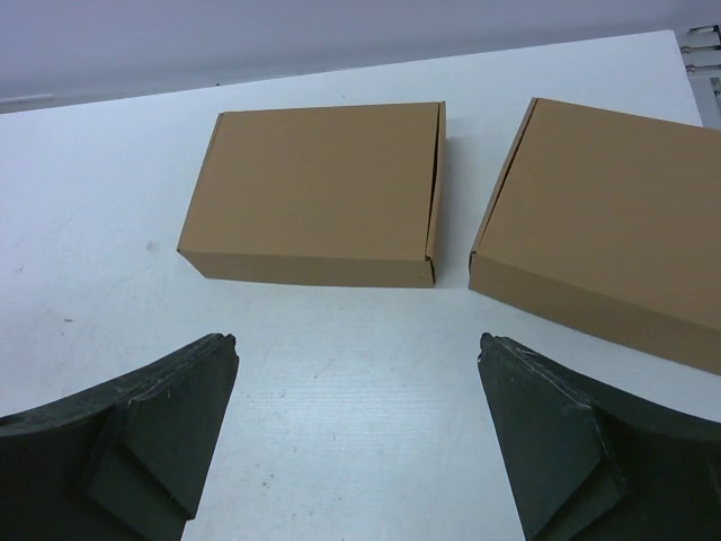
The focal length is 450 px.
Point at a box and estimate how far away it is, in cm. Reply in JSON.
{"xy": [599, 241], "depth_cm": 35.9}
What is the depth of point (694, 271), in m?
0.333
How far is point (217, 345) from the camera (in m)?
0.132
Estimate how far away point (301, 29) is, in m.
0.591
